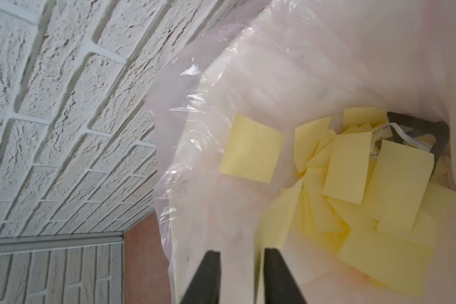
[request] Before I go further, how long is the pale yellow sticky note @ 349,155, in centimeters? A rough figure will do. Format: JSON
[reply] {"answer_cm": 8}
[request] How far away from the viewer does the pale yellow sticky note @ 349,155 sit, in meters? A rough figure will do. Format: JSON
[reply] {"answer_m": 0.28}
